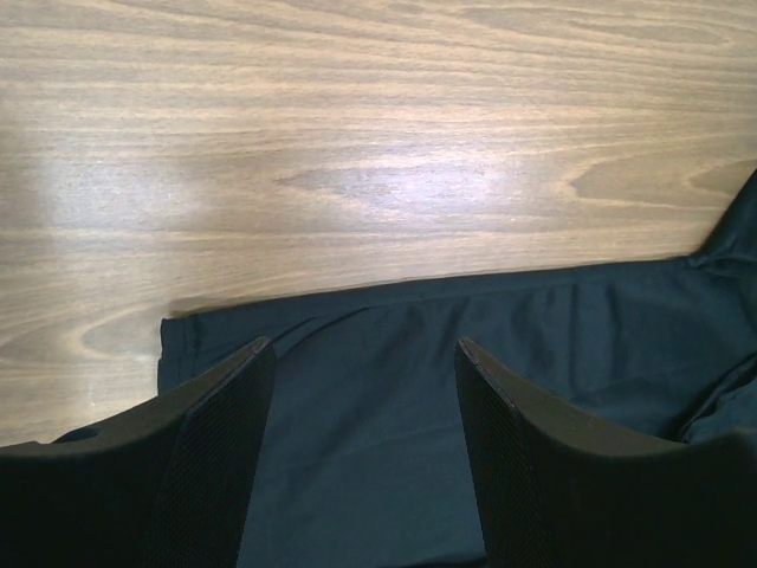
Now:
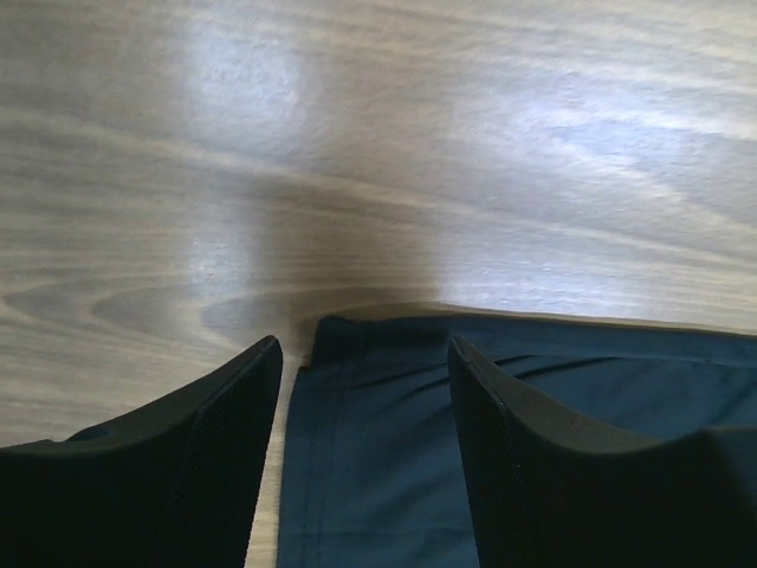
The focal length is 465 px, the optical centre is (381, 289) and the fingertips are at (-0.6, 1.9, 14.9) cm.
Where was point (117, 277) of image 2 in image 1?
[14, 325]
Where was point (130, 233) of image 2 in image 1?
[21, 292]
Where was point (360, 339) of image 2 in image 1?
[195, 332]
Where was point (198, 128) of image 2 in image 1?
[58, 217]
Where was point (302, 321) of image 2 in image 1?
[154, 328]
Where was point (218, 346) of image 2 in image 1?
[98, 359]
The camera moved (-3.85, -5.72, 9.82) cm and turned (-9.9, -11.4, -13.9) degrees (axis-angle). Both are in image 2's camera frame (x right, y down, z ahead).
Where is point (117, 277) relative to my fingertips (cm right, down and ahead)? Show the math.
Same point in image 1: (14, 325)
Lens distortion: small
Without the rotation = (14, 325) rotated by (9.9, 11.4, 13.9) degrees = (151, 176)
Shift in y = 176 - 277 = -101 px
Pixels from centre = 176 - 289 = -113 px
Depth = (focal length * move down - pixels from centre * move ahead) / shift = (465 * (-5.72) - (-113) * 9.82) / (-101) = (-2659.8 - (-1109.66)) / (-101) = -1550.14 / (-101) = 15.3 cm
Right of the camera = (x - centre x) * depth / focal length = (117 - 381) * 15.3 / 465 = -8.7 cm
Down from the camera = (y - centre y) * depth / focal length = (277 - 289) * 15.3 / 465 = -0.4 cm
Offset = (right, down, depth) - fingertips = (-8.7, -0.4, 15.3) - (-0.6, 1.9, 14.9) = (-8.1, -2.3, 0.4) cm
If I closed now, would that point be between the fingertips? no
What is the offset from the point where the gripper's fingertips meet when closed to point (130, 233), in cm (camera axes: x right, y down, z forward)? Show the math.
Same point in image 1: (21, 292)
Lens distortion: small
Without the rotation = (21, 292) rotated by (9.9, 11.4, 13.9) degrees = (160, 147)
Shift in y = 147 - 233 = -86 px
Pixels from centre = 147 - 289 = -142 px
Depth = (focal length * move down - pixels from centre * move ahead) / shift = (465 * (-5.72) - (-142) * 9.82) / (-86) = (-2659.8 - (-1394.44)) / (-86) = -1265.36 / (-86) = 14.7 cm
Right of the camera = (x - centre x) * depth / focal length = (130 - 381) * 14.7 / 465 = -7.9 cm
Down from the camera = (y - centre y) * depth / focal length = (233 - 289) * 14.7 / 465 = -1.8 cm
Offset = (right, down, depth) - fingertips = (-7.9, -1.8, 14.7) - (-0.6, 1.9, 14.9) = (-7.3, -3.7, -0.2) cm
If I closed now, would that point be between the fingertips? no
